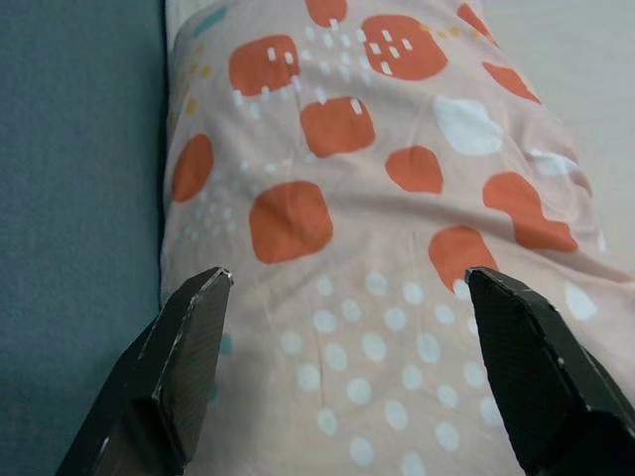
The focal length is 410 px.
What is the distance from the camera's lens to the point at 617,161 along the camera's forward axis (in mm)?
430

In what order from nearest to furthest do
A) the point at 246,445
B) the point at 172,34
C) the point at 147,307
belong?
the point at 246,445 < the point at 147,307 < the point at 172,34

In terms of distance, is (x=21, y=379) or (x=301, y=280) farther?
(x=301, y=280)

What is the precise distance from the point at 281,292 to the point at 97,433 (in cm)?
18.8

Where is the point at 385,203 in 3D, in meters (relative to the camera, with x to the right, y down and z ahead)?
(0.043, -0.022, 0.269)

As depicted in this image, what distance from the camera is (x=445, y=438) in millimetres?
212

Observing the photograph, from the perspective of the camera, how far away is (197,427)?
0.276ft

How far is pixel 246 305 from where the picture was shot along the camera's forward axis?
0.251 meters

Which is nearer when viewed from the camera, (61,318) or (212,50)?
(61,318)

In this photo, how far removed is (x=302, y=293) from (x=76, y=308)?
0.120 meters

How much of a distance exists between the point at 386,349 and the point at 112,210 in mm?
201

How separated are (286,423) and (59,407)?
0.343 ft

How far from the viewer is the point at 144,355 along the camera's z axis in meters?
0.073

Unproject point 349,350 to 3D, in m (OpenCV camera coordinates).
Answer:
(0.016, 0.064, 0.229)

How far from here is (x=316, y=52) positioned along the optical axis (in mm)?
336

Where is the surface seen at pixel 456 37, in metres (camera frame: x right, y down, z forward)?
(0.119, -0.175, 0.353)

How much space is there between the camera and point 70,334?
7.66 inches

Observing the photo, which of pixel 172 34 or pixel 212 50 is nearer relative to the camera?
pixel 212 50

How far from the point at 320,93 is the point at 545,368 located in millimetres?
281

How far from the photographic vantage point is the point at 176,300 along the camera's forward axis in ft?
0.286

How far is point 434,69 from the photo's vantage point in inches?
12.72

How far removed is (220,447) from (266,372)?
1.79 inches

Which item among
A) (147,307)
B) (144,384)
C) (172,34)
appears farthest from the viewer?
(172,34)
